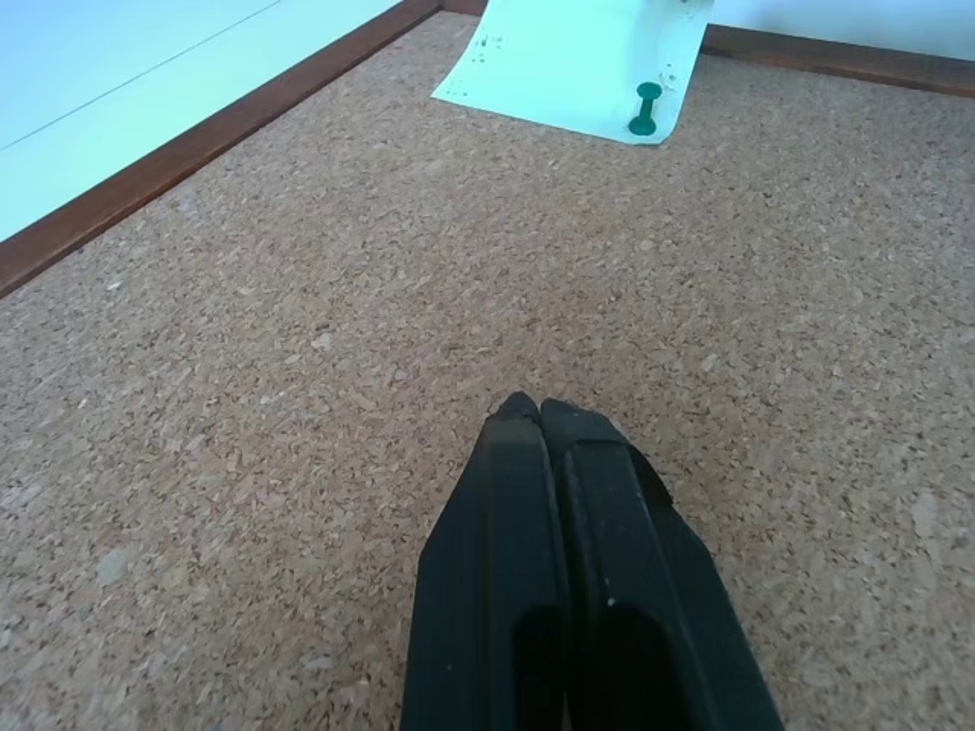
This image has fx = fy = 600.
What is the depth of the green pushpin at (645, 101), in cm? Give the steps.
Real span ≈ 1.4 cm
Edge pixels: (640, 134), (649, 83)
Span in pixels = √((649 - 640)² + (134 - 83)²) = 52 px
Distance = focal length × real span / span in pixels = 600 × 1.4 / 52 = 16.2 cm
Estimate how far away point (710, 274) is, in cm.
12.8
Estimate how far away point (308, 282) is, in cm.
13.6
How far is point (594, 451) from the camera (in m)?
0.079
